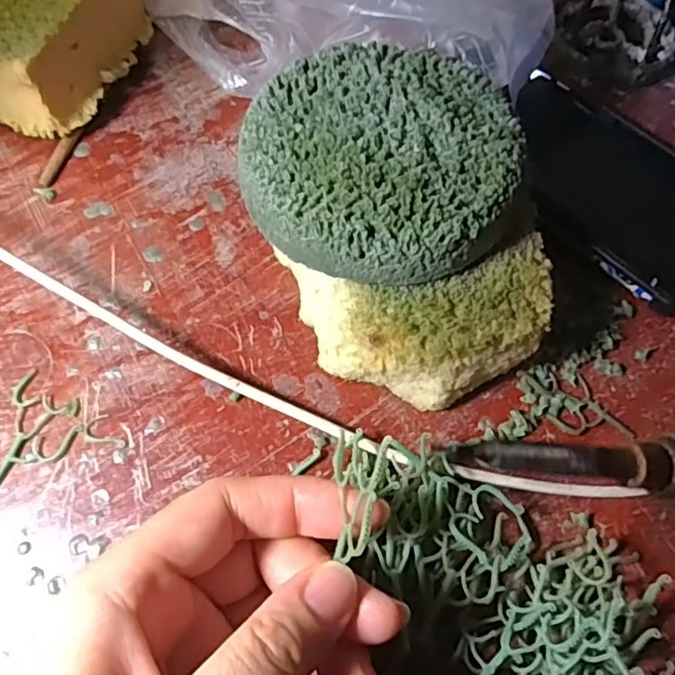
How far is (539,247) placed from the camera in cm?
22.2

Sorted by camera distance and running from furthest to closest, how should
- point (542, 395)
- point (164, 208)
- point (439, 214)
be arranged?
point (164, 208)
point (542, 395)
point (439, 214)

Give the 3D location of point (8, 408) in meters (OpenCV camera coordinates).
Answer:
(-0.125, 0.027, 0.236)

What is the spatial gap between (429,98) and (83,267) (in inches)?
6.30

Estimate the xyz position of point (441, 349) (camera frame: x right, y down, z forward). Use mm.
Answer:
(36, 4, 208)

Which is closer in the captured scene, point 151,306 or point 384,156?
point 384,156

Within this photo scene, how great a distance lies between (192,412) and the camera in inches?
9.25

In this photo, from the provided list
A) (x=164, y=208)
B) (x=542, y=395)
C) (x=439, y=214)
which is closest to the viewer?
(x=439, y=214)

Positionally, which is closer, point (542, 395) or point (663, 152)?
point (542, 395)

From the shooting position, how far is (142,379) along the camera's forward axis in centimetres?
24.1

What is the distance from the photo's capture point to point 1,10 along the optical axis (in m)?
0.26

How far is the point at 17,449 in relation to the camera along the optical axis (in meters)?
0.23

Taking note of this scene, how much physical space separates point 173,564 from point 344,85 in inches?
6.74

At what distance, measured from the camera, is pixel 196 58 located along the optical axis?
0.31 m

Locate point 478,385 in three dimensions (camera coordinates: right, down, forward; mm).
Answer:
(55, 19, 232)

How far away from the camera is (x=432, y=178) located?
20.2cm

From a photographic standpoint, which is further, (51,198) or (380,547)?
(51,198)

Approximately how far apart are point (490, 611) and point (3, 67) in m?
0.28

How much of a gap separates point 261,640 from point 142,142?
23.5 centimetres

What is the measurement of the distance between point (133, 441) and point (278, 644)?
11.2 cm

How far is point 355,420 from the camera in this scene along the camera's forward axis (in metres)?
0.23

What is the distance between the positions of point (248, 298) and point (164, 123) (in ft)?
0.36

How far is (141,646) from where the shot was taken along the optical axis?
5.69 inches
